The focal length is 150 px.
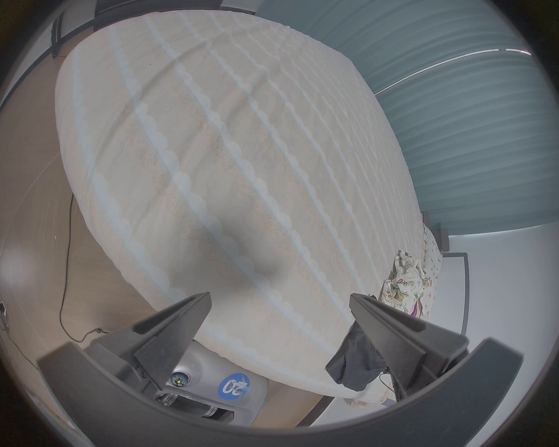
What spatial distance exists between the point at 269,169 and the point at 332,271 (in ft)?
0.638

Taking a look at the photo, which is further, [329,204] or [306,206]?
[329,204]

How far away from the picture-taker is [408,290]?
34.6 cm

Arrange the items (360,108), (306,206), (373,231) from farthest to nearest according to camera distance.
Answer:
(360,108) → (373,231) → (306,206)

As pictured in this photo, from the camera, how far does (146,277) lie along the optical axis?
0.365 feet

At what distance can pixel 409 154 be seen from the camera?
1.067 m

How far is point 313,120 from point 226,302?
0.343 meters

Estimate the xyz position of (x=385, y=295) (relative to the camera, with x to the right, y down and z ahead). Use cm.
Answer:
(30.9, 20.8, 35.6)

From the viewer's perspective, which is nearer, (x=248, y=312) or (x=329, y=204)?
(x=248, y=312)

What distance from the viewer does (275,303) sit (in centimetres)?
18.1

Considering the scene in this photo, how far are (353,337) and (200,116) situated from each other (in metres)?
0.467

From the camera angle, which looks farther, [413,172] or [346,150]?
[413,172]

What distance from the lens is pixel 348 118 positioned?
368 mm

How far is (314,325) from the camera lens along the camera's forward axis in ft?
0.705

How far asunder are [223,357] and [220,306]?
2.83 inches

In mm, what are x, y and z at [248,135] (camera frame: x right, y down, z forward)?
(-40, -118, 183)

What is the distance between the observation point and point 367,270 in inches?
12.91

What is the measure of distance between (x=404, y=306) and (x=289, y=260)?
0.430 metres

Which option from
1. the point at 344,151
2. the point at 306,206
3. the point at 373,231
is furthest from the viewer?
the point at 373,231

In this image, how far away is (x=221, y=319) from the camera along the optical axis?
0.143m

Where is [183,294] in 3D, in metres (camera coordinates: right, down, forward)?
(-0.095, 0.071, 0.127)

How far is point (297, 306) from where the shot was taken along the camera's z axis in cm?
19.9

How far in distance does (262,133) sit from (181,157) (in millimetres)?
116
